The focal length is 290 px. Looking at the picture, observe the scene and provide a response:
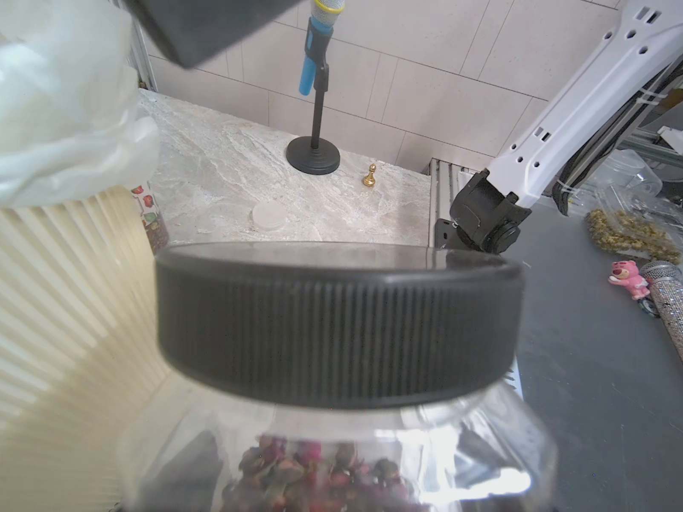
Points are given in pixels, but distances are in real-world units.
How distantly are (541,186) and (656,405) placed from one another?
1.090ft

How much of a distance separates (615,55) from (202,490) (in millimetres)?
426

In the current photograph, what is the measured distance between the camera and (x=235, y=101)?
702mm

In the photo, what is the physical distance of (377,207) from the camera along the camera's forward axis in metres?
0.547

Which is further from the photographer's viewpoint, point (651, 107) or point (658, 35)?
point (651, 107)

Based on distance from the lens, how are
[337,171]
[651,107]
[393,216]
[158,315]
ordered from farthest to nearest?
1. [337,171]
2. [393,216]
3. [651,107]
4. [158,315]

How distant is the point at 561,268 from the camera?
534 millimetres

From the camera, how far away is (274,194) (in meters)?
0.516

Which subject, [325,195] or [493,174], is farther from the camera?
[325,195]

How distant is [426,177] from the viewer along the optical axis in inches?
25.26

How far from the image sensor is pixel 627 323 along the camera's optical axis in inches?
18.61

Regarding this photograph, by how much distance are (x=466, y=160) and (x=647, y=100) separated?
39.6cm

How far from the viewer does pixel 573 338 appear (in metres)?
0.436

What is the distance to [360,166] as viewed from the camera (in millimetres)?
620

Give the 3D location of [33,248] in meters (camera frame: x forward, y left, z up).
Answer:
(0.100, 0.110, 0.002)

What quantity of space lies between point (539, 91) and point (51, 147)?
0.714 meters

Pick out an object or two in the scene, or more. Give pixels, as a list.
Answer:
- black-lidded jar (337, 442)
- small labelled jar (149, 212)

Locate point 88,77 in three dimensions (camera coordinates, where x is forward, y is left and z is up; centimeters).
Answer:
(8.7, 7.6, 5.0)
